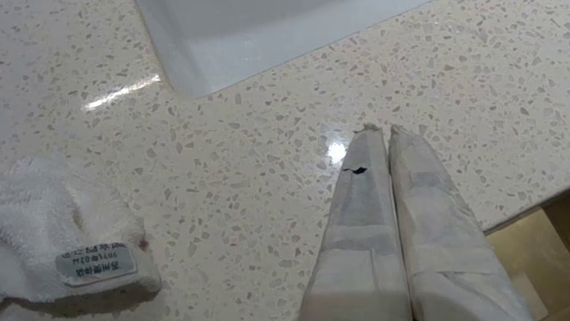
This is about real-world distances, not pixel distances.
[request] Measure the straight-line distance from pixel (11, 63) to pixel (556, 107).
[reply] Somewhere around 293 mm.
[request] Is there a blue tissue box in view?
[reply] no
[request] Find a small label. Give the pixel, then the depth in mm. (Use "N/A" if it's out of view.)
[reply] (97, 265), 202 mm
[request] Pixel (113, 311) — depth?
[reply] That's 234 mm.
